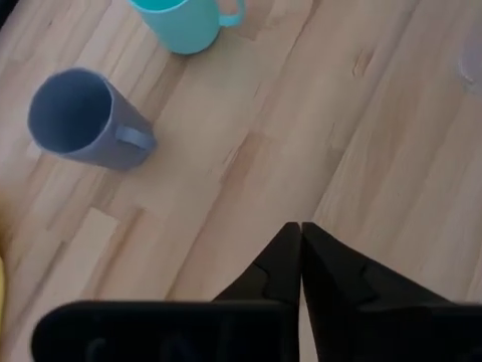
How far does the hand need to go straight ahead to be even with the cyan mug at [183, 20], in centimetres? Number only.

27.8

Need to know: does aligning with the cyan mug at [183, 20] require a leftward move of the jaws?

Yep.

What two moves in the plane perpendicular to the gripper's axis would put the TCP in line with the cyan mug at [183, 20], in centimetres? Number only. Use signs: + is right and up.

[-10.2, 10.0]

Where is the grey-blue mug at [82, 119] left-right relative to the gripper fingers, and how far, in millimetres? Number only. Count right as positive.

-222

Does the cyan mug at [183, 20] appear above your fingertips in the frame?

Yep.

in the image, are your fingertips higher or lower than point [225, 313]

Higher.

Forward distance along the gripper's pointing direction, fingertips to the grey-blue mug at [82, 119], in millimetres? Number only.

269

